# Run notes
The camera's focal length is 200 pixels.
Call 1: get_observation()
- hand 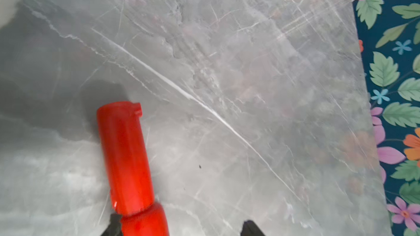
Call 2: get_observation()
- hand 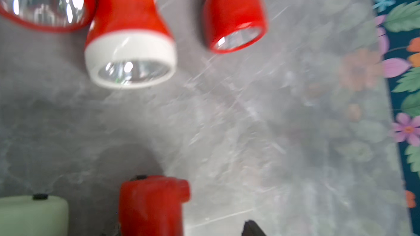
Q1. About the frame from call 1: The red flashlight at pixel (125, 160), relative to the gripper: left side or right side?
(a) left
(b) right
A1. a

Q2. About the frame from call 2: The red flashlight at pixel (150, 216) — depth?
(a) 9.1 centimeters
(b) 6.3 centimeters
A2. a

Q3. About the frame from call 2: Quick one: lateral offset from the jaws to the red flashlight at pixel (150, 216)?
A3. 1.6 centimeters left

